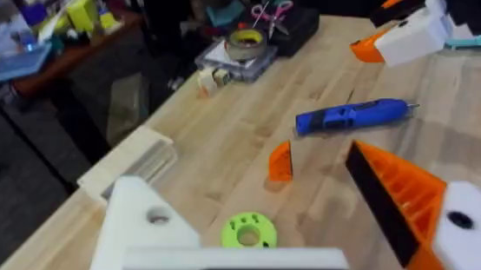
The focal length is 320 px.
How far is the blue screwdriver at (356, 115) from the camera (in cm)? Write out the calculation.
True size ~ 4.3 cm
Opposite edges: (355, 104), (359, 127)
Size in the image = sqrt((359 - 355)**2 + (127 - 104)**2) = 23 px
Distance from the camera = focal length * true size / size in the image = 320 * 4.3 / 23 = 59.8 cm
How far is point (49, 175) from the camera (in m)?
2.107
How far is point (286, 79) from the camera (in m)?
0.785
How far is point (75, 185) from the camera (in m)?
1.950
